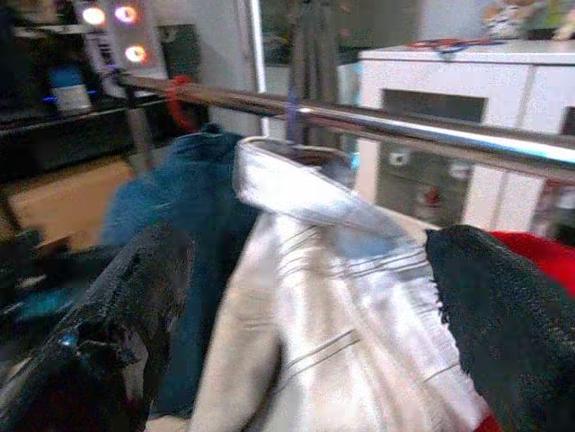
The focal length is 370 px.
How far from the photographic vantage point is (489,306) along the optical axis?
0.242 ft

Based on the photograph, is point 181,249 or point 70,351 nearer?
point 70,351

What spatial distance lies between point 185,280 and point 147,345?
0.02m

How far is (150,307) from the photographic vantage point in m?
0.07

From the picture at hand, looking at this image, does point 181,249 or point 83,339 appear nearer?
point 83,339

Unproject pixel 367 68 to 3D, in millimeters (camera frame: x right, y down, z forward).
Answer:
(197, -323, 845)

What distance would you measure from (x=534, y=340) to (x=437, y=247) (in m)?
0.04

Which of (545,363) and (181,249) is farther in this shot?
(181,249)

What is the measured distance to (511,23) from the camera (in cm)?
93.3

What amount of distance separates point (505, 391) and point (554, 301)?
0.065 feet

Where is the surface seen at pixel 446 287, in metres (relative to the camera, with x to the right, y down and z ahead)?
(0.042, 0.020, 0.091)

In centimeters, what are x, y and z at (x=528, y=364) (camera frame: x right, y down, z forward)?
(4.3, 2.7, 6.3)

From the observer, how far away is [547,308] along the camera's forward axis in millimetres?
63

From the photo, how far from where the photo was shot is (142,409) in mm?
67

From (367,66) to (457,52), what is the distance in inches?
7.60

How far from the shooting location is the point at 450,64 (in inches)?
29.21

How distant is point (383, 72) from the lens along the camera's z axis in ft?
2.72

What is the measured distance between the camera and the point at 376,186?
0.95 m

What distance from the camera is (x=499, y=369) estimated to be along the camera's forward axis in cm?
7.0

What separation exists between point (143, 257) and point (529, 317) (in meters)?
0.07
